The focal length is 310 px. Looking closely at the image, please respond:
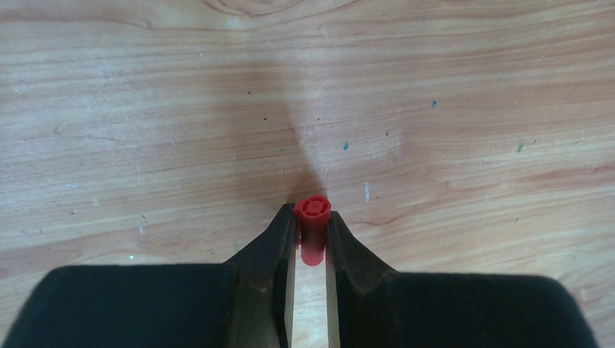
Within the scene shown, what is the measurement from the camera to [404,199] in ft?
0.545

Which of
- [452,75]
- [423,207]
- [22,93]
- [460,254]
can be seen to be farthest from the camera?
[460,254]

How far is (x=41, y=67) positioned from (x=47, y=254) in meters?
0.077

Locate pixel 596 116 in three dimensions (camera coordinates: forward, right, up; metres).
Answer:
(0.175, 0.160, 0.035)

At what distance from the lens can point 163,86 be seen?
4.43 inches

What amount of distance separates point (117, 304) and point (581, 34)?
205mm

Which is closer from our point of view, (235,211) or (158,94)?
(158,94)

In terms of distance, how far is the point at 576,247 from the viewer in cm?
23.1

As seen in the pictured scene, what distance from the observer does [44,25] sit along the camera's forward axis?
0.096 m

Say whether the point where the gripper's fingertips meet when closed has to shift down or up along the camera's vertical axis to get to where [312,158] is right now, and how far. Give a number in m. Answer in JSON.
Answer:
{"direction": "up", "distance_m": 0.027}

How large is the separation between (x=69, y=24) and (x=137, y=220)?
0.248ft

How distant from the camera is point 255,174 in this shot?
0.451 feet

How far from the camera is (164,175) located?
0.127m

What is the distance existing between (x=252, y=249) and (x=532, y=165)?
0.172m

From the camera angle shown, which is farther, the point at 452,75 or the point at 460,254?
the point at 460,254

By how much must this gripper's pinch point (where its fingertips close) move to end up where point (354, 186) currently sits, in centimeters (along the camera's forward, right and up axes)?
(0.5, 2.1, 1.4)

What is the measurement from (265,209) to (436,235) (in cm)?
10.5

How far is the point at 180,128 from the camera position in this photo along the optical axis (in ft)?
0.395

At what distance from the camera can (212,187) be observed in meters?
0.135

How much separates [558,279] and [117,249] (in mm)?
304

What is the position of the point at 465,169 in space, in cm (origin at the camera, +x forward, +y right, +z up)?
(16.7, 8.2, 0.4)

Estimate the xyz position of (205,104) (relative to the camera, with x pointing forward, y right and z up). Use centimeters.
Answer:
(11.9, -4.1, 2.8)

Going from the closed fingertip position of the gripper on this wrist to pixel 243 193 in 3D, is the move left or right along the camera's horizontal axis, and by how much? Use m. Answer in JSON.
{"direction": "left", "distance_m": 0.030}

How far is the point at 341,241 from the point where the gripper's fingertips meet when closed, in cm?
5.0

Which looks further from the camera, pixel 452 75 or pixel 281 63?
pixel 452 75

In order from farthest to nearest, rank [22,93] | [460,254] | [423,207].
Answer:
[460,254] > [423,207] > [22,93]

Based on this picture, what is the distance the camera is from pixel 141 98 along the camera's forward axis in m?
0.112
